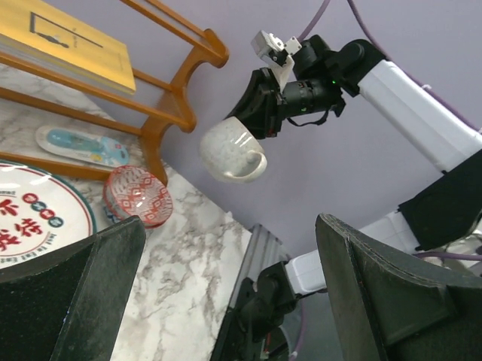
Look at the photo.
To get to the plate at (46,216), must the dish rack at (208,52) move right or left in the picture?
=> left
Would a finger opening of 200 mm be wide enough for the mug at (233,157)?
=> yep
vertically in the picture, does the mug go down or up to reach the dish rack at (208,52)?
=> up
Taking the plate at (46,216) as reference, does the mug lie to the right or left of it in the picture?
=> right
